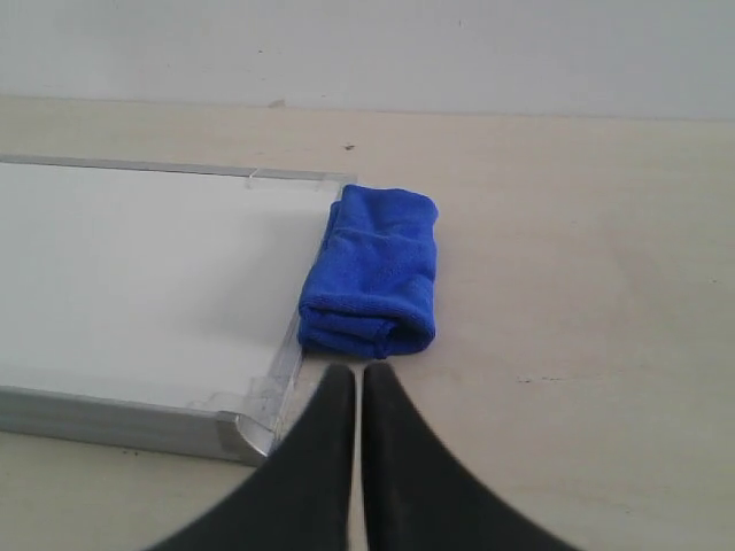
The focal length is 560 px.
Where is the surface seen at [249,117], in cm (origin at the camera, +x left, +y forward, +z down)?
(13.5, 66.2, -15.7)

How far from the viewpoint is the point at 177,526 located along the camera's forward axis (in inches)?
10.97

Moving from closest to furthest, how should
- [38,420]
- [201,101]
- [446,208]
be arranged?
[38,420]
[446,208]
[201,101]

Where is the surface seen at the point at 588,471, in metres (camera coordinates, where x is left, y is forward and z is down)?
(-0.114, 0.293, 0.113)

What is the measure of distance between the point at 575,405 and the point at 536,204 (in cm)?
21.4

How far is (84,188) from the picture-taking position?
533mm

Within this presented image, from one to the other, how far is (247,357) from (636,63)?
0.495 meters

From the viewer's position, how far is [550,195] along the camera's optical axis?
505mm

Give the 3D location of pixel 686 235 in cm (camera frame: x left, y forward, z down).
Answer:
(-25.3, 45.1, -1.3)

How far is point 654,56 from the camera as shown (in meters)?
0.580

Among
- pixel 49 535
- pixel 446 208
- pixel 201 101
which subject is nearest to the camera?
pixel 49 535

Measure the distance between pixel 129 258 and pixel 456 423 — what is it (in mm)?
281

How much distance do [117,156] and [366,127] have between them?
10.39 inches

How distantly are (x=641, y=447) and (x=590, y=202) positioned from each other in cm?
24.5

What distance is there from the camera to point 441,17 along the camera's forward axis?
590 mm

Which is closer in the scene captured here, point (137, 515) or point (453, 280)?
point (137, 515)

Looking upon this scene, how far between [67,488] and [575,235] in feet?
1.263

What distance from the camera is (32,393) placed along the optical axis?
1.069 ft

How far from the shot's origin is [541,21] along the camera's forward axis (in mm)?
576

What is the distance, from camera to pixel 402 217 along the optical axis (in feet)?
1.386

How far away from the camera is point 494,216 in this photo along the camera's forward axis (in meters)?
0.482

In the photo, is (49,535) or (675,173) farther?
(675,173)

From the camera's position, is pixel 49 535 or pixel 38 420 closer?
pixel 49 535
